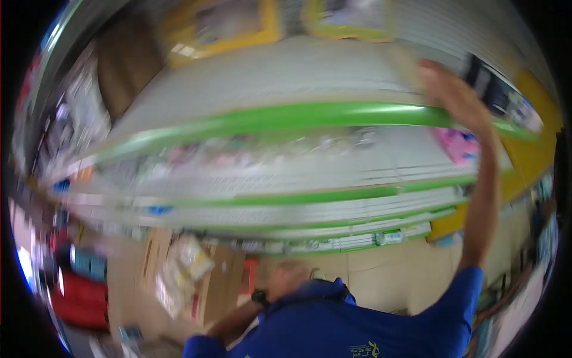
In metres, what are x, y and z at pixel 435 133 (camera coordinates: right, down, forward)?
(0.499, -0.147, 0.471)

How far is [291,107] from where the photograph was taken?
42.6cm

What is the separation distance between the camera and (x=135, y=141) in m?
0.44

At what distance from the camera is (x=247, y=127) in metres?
0.45

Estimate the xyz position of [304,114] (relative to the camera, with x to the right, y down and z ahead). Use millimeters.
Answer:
(36, -152, 434)

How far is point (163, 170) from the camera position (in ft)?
1.76

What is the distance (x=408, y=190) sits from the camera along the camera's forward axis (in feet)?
1.47

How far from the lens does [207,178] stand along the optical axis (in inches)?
20.05

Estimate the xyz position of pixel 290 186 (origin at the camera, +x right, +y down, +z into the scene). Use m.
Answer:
(0.001, 0.027, 0.487)

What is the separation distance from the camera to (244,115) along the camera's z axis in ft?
1.44

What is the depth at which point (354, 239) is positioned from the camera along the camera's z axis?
136.9 cm

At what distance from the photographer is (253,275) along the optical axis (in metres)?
1.35
